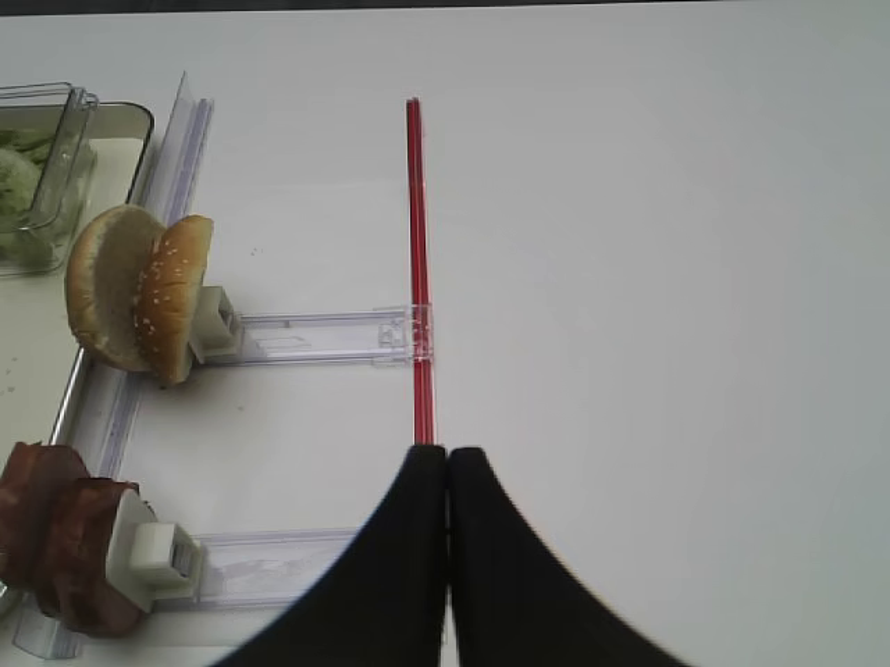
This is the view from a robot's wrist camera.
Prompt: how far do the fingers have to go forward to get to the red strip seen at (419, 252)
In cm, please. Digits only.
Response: 33.4

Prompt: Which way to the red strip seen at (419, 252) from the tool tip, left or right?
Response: left

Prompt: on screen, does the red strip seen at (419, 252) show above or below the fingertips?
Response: above

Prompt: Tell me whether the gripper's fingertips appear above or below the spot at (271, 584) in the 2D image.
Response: above

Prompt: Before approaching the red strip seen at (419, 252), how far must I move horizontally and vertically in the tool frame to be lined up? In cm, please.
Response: left 1.7 / down 5.4

